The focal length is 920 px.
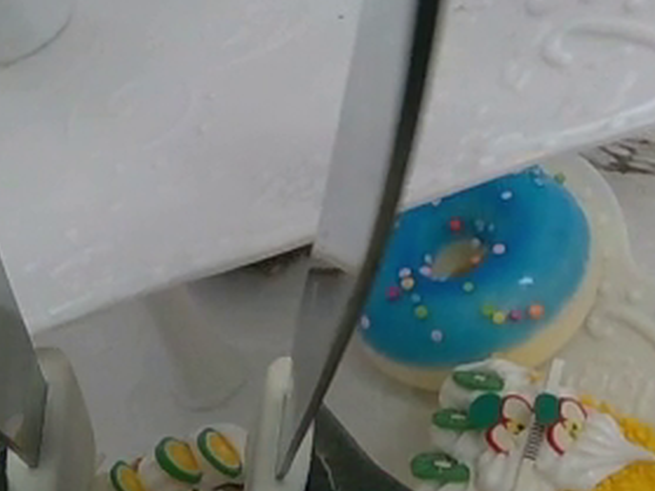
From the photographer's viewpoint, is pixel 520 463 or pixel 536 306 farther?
pixel 536 306

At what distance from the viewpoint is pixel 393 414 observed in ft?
0.823

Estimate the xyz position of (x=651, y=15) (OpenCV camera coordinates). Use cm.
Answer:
(3.9, -2.8, 11.8)

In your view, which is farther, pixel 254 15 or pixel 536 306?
pixel 536 306

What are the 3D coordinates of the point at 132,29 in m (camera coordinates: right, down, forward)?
(-0.035, -0.038, 0.162)

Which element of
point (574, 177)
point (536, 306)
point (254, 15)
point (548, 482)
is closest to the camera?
point (254, 15)

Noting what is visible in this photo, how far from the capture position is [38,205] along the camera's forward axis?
13.4 cm

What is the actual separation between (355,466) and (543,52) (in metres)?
0.058

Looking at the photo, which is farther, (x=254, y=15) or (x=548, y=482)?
(x=548, y=482)

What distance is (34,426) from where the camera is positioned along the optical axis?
10.4 cm

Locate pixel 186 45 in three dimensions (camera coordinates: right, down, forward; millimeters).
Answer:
(-24, -33, 155)

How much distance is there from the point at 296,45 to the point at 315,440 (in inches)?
2.48

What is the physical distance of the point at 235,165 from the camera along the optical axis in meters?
0.128

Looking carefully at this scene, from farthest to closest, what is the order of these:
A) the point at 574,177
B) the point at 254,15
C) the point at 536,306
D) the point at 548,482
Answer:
the point at 574,177 > the point at 536,306 > the point at 548,482 > the point at 254,15

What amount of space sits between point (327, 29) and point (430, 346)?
10.5 centimetres

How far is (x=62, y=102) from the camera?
0.153 m

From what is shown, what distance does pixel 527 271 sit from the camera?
232 mm

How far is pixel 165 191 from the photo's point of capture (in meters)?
0.128

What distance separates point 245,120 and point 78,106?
0.033 m

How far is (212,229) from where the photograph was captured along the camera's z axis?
0.118 meters

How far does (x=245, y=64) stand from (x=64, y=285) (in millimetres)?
50

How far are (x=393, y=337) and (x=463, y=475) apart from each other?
4.7 centimetres

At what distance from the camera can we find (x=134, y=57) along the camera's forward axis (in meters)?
0.156
